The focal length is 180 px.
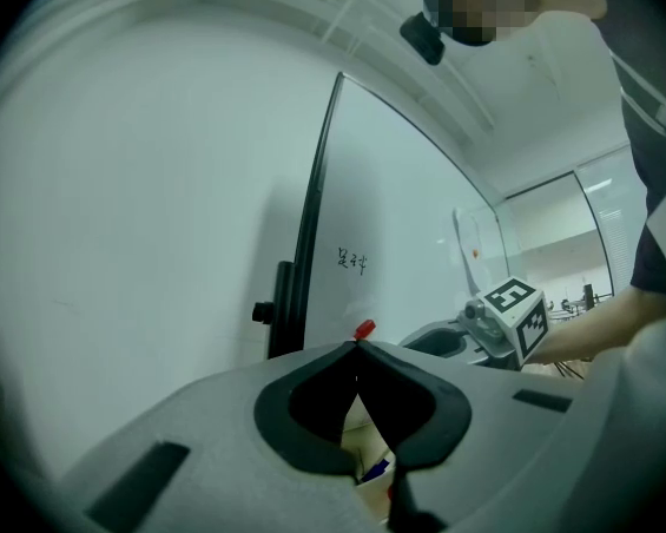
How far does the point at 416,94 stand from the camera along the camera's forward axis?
143.5 centimetres

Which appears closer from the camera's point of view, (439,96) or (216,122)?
(216,122)

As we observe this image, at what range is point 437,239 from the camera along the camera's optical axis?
38.3 cm

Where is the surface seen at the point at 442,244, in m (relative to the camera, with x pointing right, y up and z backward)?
(0.271, 0.052, -0.391)

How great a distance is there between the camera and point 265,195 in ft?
1.78

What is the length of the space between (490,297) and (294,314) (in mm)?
243

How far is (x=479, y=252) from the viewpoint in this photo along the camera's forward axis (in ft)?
1.67

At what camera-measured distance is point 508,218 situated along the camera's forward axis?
1265mm

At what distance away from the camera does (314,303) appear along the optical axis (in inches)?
8.45

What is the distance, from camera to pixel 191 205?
1.425ft

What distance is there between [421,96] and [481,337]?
261.6 centimetres

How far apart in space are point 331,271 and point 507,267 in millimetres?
1147

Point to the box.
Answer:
(366, 440)

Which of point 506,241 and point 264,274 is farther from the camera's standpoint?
point 506,241

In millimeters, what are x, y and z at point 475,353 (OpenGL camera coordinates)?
(153, -98, -151)

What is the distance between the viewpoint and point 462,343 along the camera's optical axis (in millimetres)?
171

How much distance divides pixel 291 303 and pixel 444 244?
0.40m

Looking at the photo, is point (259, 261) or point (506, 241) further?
point (506, 241)
